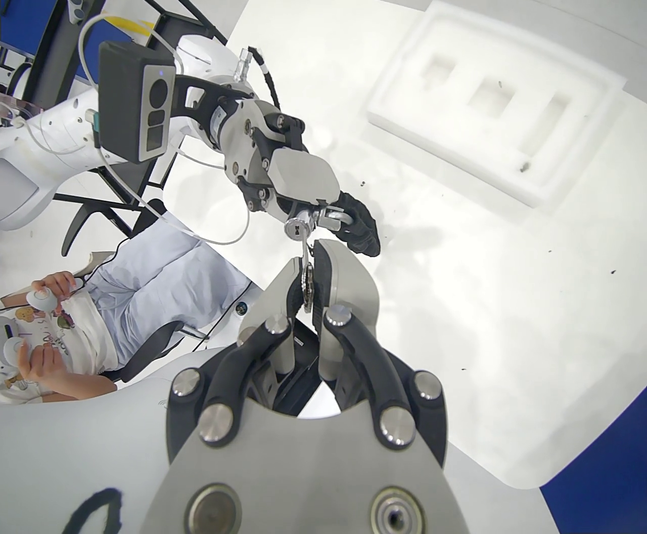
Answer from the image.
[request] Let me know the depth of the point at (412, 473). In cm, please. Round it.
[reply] I'd estimate 5 cm.
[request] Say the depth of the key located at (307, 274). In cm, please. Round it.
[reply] Close to 12 cm.
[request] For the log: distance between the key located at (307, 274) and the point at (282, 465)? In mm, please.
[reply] It comes to 77 mm.
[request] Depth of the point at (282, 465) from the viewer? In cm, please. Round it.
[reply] 5 cm, roughly.
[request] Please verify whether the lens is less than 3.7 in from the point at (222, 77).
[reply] no
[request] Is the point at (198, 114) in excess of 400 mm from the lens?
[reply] no
